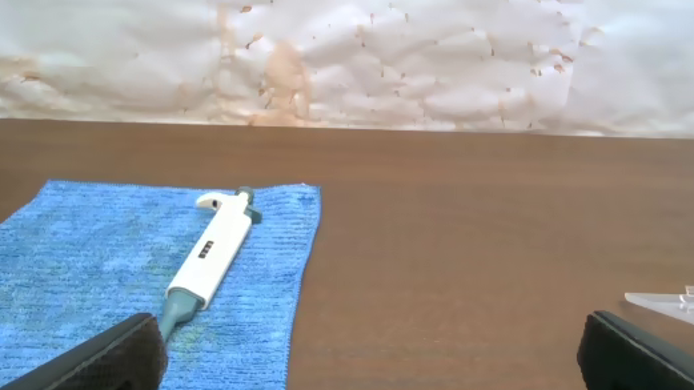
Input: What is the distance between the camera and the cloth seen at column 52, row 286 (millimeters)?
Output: 343mm
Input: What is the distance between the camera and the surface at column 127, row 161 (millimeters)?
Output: 523mm
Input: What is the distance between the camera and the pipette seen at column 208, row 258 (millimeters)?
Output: 345mm
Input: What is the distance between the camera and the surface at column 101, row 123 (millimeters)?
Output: 621mm
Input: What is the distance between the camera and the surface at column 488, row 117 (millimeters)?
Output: 601mm
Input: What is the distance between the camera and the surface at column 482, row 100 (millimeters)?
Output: 589mm
